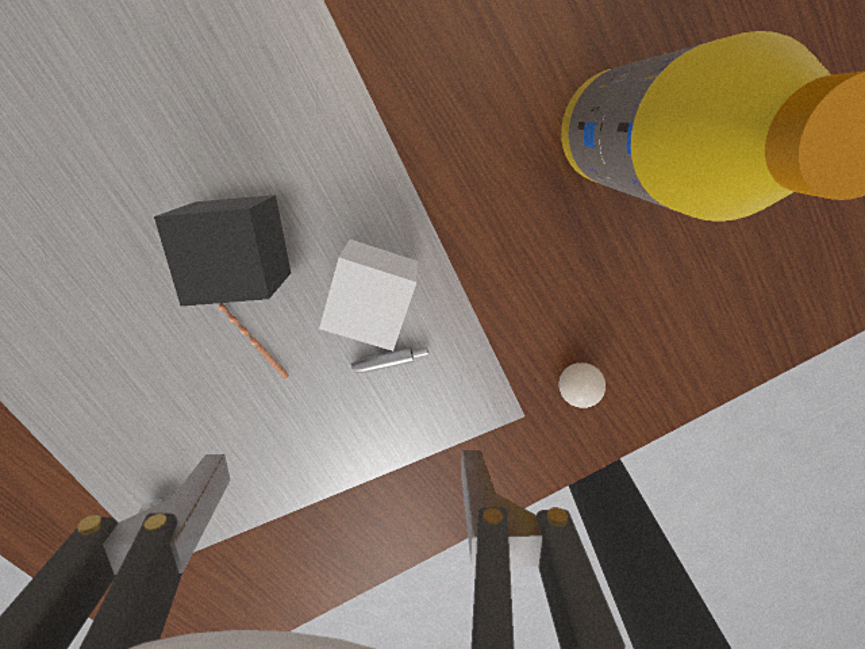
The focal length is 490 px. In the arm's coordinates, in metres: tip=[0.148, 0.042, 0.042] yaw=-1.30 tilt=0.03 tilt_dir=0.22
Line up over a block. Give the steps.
Block: at (369, 295)
Spot straight below the gripper: (380, 304)
Error right in the picture ~ -0.006 m
Error up in the picture ~ 0.006 m
Picture right, in the arm's axes = (cos(yaw), sin(yaw)) = (cos(-1.30), sin(-1.30)) = (0.267, -0.964)
Picture up, in the arm's axes = (-sin(yaw), cos(yaw)) = (0.964, 0.267)
Move = error right * picture right + error up * picture up = -0.006 * (0.267, -0.964) + 0.006 * (0.964, 0.267) = (0.004, 0.007) m
Goal = tip + move = (0.148, 0.042) + (0.004, 0.007) = (0.152, 0.049) m
Distance to move = sqrt(0.004**2 + 0.007**2) = 0.008 m
Lined up before the move (within 0.02 m)? 0.008 < 0.02, so yes
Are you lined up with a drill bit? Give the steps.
Drill bit: at (254, 342)
Spot straight below the gripper: (380, 304)
Error right in the picture ~ -0.086 m
Error up in the picture ~ -0.040 m
Picture right, in the arm's axes = (cos(yaw), sin(yaw)) = (cos(-1.30), sin(-1.30)) = (0.267, -0.964)
Picture up, in the arm's axes = (-sin(yaw), cos(yaw)) = (0.964, 0.267)
Move = error right * picture right + error up * picture up = -0.086 * (0.267, -0.964) + (-0.040) * (0.964, 0.267) = (-0.062, 0.072) m
Goal = tip + move = (0.148, 0.042) + (-0.062, 0.072) = (0.086, 0.114) m
Distance to move = sqrt((-0.062)**2 + 0.072**2) = 0.095 m
Lined up (within 0.02 m)? 0.095 >= 0.02, so no
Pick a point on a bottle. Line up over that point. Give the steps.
Bottle: at (722, 127)
Spot straight below the gripper: (380, 304)
Error right in the picture ~ 0.113 m
Error up in the picture ~ 0.090 m
Picture right, in the arm's axes = (cos(yaw), sin(yaw)) = (cos(-1.30), sin(-1.30)) = (0.267, -0.964)
Picture up, in the arm's axes = (-sin(yaw), cos(yaw)) = (0.964, 0.267)
Move = error right * picture right + error up * picture up = 0.113 * (0.267, -0.964) + 0.090 * (0.964, 0.267) = (0.117, -0.085) m
Goal = tip + move = (0.148, 0.042) + (0.117, -0.085) = (0.265, -0.043) m
Distance to move = sqrt(0.117**2 + (-0.085)**2) = 0.145 m
Lined up before the move (within 0.02 m)? 0.145 >= 0.02, so no
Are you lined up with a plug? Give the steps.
Plug: at (388, 358)
Spot straight below the gripper: (380, 304)
Error right in the picture ~ 0.001 m
Error up in the picture ~ -0.050 m
Picture right, in the arm's axes = (cos(yaw), sin(yaw)) = (cos(-1.30), sin(-1.30)) = (0.267, -0.964)
Picture up, in the arm's axes = (-sin(yaw), cos(yaw)) = (0.964, 0.267)
Move = error right * picture right + error up * picture up = 0.001 * (0.267, -0.964) + (-0.050) * (0.964, 0.267) = (-0.048, -0.014) m
Goal = tip + move = (0.148, 0.042) + (-0.048, -0.014) = (0.100, 0.028) m
Distance to move = sqrt((-0.048)**2 + (-0.014)**2) = 0.050 m
Lined up (within 0.02 m)? 0.050 >= 0.02, so no
